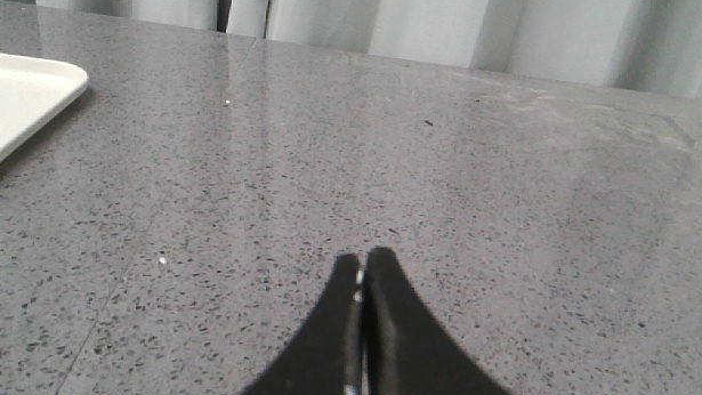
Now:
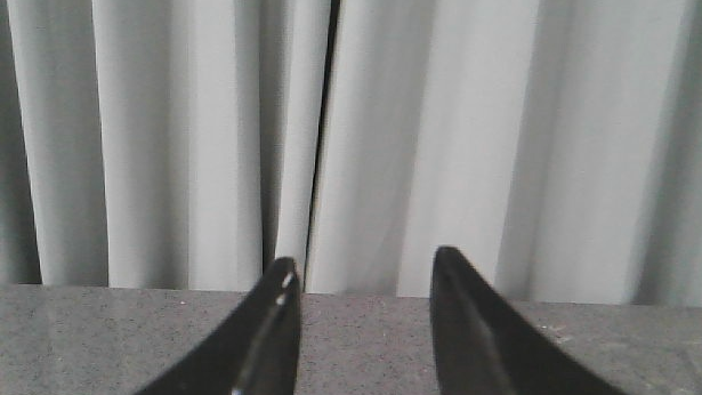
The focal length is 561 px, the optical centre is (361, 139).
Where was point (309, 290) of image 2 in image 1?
[271, 37]
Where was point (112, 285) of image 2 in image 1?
[38, 4]
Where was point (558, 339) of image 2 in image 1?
[539, 96]
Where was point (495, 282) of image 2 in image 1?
[476, 51]
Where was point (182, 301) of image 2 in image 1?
[121, 24]
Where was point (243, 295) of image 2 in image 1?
[194, 29]
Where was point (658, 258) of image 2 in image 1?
[648, 46]
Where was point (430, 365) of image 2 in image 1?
[403, 95]
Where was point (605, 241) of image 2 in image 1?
[599, 16]
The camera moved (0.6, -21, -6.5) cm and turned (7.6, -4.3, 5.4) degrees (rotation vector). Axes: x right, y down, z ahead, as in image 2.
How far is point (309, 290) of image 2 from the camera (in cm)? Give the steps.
Same point in image 1: (271, 37)
Lens distortion: small
Without the rotation = (271, 37) rotated by (-7.6, 4.3, -5.4) degrees = (309, 120)
Disparity in y = 120 - 290 = -170 px
Pixels from centre = 120 - 139 = -19 px
Depth = (focal length * move down - pixels from centre * move ahead) / disparity = (561 * (-21) - (-19) * (-6.5)) / (-170) = (-11781 - 123.5) / (-170) = -11904.5 / (-170) = 70.0 cm
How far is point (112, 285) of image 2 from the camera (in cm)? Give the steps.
Same point in image 1: (38, 4)
Lens distortion: small
Without the rotation = (38, 4) rotated by (-7.6, 4.3, -5.4) degrees = (90, 111)
Disparity in y = 111 - 285 = -174 px
Pixels from centre = 111 - 139 = -28 px
Depth = (focal length * move down - pixels from centre * move ahead) / disparity = (561 * (-21) - (-28) * (-6.5)) / (-174) = (-11781 - 182) / (-174) = -11963 / (-174) = 68.8 cm
